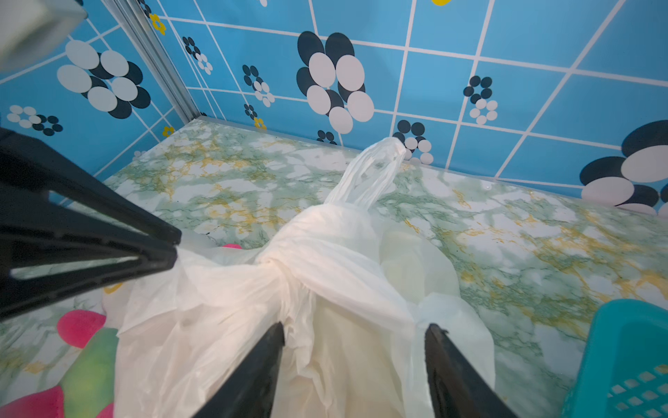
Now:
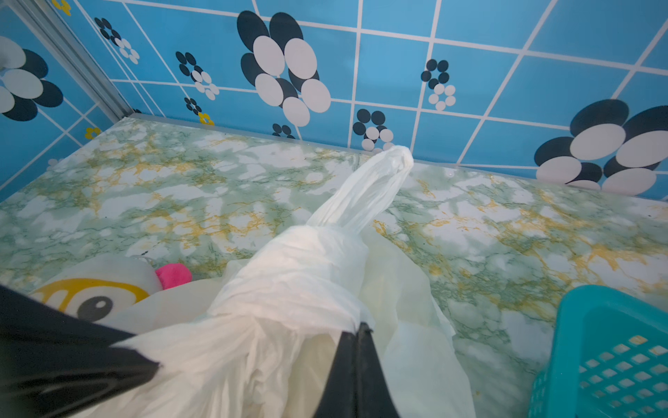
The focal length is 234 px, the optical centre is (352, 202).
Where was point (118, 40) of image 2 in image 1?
[198, 54]
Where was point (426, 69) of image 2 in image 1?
[469, 85]
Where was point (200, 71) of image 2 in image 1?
[261, 82]
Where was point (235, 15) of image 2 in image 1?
[297, 34]
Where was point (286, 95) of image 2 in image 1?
[333, 105]
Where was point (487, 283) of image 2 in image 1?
[521, 296]
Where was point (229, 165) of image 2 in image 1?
[279, 165]
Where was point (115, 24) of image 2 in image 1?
[197, 42]
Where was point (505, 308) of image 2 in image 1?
[539, 322]
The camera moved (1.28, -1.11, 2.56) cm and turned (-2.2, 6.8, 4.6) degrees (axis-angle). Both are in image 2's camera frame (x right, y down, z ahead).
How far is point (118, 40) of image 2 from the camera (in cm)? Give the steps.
Match in image 1: (198, 54)
Lens distortion: small, but non-square pixels can throw off triangulation
Depth by eye ~ 44.0 cm
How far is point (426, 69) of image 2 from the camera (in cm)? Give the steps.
Match in image 1: (469, 85)
Lens distortion: small, but non-square pixels can throw off triangulation
Depth by eye ~ 32.5 cm
